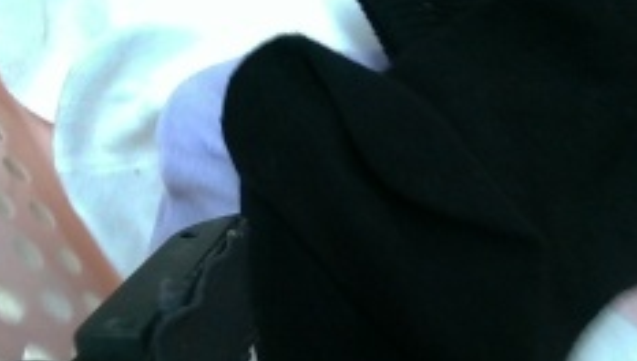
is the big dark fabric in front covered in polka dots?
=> no, it's plain
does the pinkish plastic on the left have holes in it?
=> Yes, it has rows of rounded holes.
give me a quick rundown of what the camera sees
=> A close-up of fabric items that look like socks, with a large black one in front and lilac and white ones behind it. A pinkish perforated plastic wall, likely a laundry basket, is on the left. A black gripper part pokes in at the bottom.
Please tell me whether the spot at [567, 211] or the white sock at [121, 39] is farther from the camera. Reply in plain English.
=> The white sock at [121, 39] sits farther back.
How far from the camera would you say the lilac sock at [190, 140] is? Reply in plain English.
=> I'd estimate 16.9 cm.
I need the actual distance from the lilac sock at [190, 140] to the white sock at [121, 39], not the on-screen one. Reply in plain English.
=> Looks like 3.7 cm.
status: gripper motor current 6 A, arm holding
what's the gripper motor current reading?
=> 6 A
